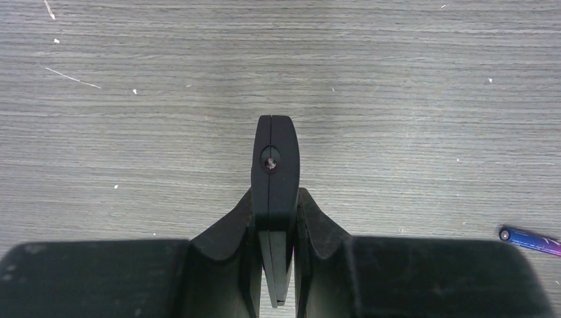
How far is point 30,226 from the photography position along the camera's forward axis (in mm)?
235

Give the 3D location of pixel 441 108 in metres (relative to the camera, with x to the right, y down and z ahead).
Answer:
(0.103, -0.032, 0.189)

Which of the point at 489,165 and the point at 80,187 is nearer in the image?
the point at 489,165

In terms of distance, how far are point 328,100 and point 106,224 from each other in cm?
19.1

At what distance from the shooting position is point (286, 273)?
11.4 cm

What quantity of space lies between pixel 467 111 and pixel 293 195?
0.160 meters

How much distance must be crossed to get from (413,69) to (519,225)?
0.139 m

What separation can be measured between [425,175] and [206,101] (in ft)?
0.512

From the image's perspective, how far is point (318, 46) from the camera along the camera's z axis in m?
0.182

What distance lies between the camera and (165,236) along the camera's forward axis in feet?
0.757

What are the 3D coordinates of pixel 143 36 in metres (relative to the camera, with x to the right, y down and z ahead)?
(-0.085, -0.076, 0.185)

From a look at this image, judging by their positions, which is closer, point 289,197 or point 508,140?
point 289,197

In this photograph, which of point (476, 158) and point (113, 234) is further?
point (113, 234)

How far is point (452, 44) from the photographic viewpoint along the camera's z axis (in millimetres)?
177

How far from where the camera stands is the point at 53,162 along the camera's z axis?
0.216 metres

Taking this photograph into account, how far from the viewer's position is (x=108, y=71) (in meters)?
0.193

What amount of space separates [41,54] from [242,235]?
200 mm

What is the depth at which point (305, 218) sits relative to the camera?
9.9cm

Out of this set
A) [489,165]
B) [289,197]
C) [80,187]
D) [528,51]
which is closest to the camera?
[289,197]

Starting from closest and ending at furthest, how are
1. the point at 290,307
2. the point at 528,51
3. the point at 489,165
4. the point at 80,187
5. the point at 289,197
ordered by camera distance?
the point at 289,197 → the point at 528,51 → the point at 489,165 → the point at 80,187 → the point at 290,307

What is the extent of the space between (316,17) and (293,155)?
0.403 feet

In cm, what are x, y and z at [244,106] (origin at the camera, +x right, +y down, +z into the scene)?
(-2.4, -3.4, 19.6)

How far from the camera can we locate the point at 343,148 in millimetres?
201
